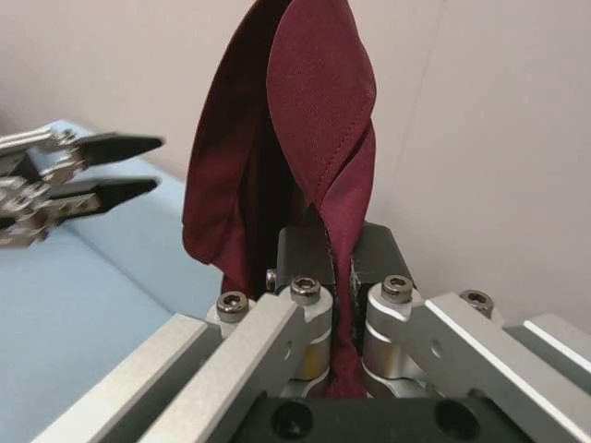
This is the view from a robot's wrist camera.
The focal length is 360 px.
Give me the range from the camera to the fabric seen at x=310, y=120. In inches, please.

Roughly 6.1 in.

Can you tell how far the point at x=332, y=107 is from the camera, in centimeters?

Roughly 15.2 cm.

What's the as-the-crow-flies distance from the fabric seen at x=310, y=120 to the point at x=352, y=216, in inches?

Roughly 1.8 in.

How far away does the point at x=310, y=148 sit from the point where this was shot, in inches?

Roughly 6.3 in.

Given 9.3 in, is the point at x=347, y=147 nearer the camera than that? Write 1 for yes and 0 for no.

1

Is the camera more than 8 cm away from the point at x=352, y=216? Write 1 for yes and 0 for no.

1

